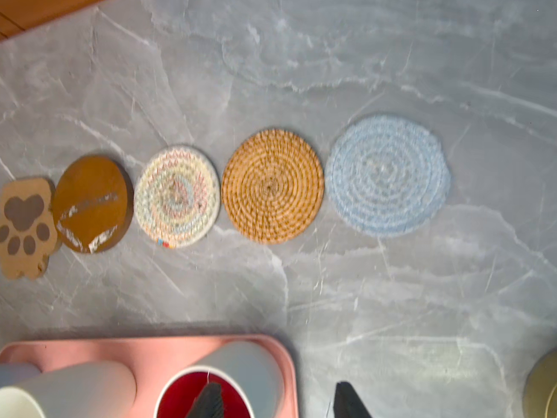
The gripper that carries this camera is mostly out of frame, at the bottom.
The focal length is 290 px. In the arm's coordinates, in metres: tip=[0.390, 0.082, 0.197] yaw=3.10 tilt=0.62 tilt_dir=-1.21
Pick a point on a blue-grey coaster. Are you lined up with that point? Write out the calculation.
Blue-grey coaster: pixel (388, 172)
Spot straight below the gripper: (332, 309)
Offset right in the picture ≈ 0.053 m
Offset up in the picture ≈ 0.118 m
Picture right, in the arm's axes = (cos(yaw), sin(yaw)) = (cos(3.10), sin(3.10)) = (-0.999, 0.042)
Picture up, in the arm's axes = (-sin(yaw), cos(yaw)) = (-0.042, -0.999)
Move = offset right × picture right + offset up × picture up = 0.053 × (-0.999, 0.042) + 0.118 × (-0.042, -0.999) = (-0.058, -0.116) m
Goal = tip + move = (0.390, 0.082) + (-0.058, -0.116) = (0.332, -0.034) m
Length of the move = √((-0.058)² + (-0.116)²) = 0.130 m
Lined up (within 0.02 m)? 0.130 ≥ 0.02, so no
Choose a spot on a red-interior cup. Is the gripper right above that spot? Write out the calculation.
Red-interior cup: pixel (180, 395)
Spot straight below the gripper: (332, 309)
Offset right in the picture ≈ -0.115 m
Offset up in the picture ≈ -0.057 m
Picture right, in the arm's axes = (cos(yaw), sin(yaw)) = (cos(3.10), sin(3.10)) = (-0.999, 0.042)
Picture up, in the arm's axes = (-sin(yaw), cos(yaw)) = (-0.042, -0.999)
Move = offset right × picture right + offset up × picture up = -0.115 × (-0.999, 0.042) + (-0.057) × (-0.042, -0.999) = (0.117, 0.052) m
Goal = tip + move = (0.390, 0.082) + (0.117, 0.052) = (0.507, 0.134) m
Length of the move = √(0.117² + 0.052²) = 0.128 m
Lined up (within 0.02 m)? 0.128 ≥ 0.02, so no
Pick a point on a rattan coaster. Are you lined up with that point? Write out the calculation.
Rattan coaster: pixel (274, 175)
Spot straight below the gripper: (332, 309)
Offset right in the picture ≈ -0.055 m
Offset up in the picture ≈ 0.123 m
Picture right, in the arm's axes = (cos(yaw), sin(yaw)) = (cos(3.10), sin(3.10)) = (-0.999, 0.042)
Picture up, in the arm's axes = (-sin(yaw), cos(yaw)) = (-0.042, -0.999)
Move = offset right × picture right + offset up × picture up = -0.055 × (-0.999, 0.042) + 0.123 × (-0.042, -0.999) = (0.050, -0.125) m
Goal = tip + move = (0.390, 0.082) + (0.050, -0.125) = (0.440, -0.043) m
Length of the move = √(0.050² + (-0.125)²) = 0.135 m
Lined up (within 0.02 m)? 0.135 ≥ 0.02, so no
